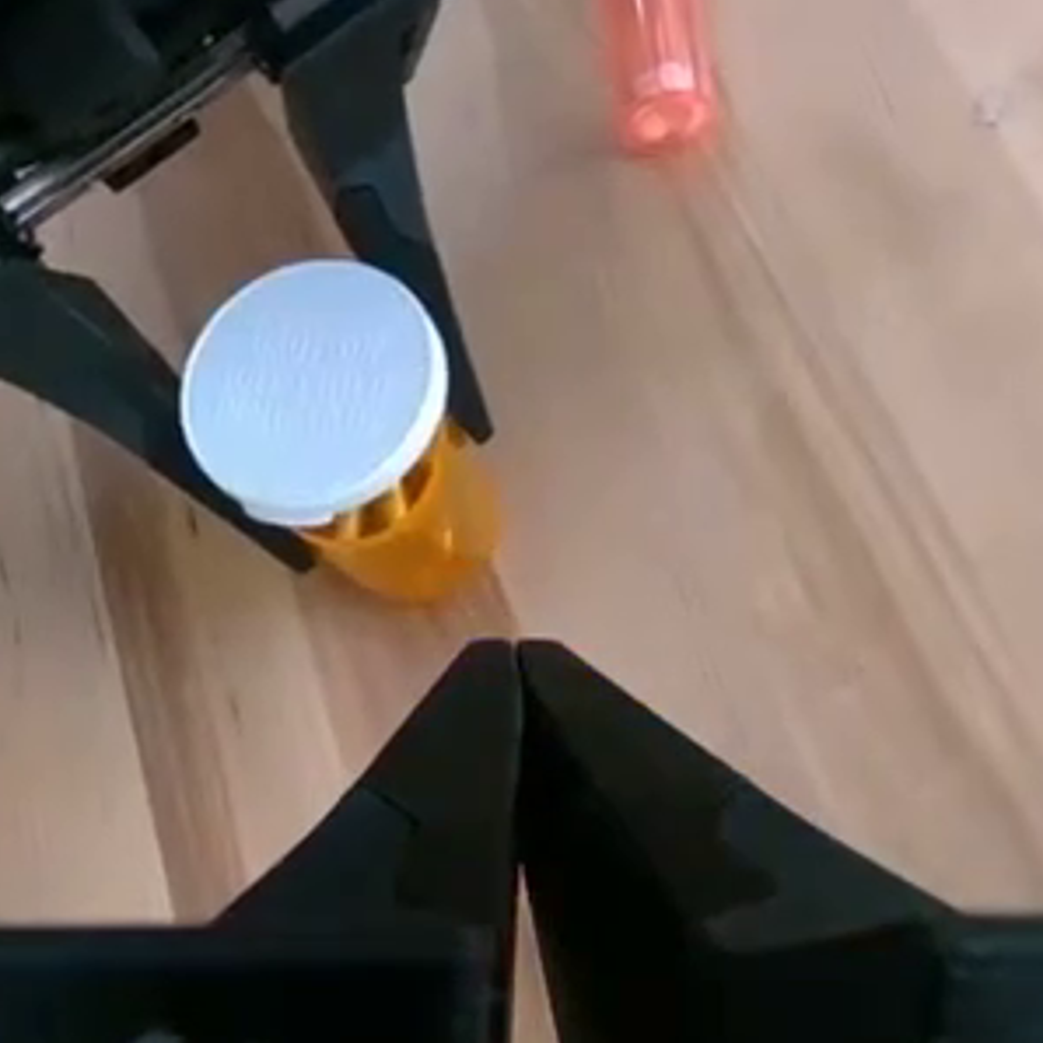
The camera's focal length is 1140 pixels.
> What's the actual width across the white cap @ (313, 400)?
4 centimetres
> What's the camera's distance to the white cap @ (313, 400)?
18 centimetres
